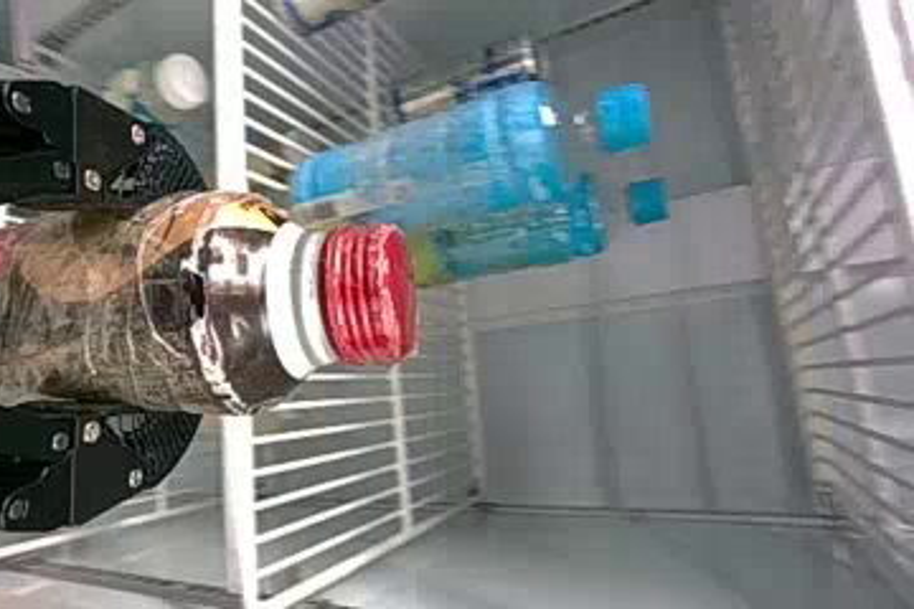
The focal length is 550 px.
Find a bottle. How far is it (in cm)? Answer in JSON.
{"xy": [176, 308], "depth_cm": 13.0}
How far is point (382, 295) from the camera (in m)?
0.135
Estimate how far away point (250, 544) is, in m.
0.279
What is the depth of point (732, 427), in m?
0.471
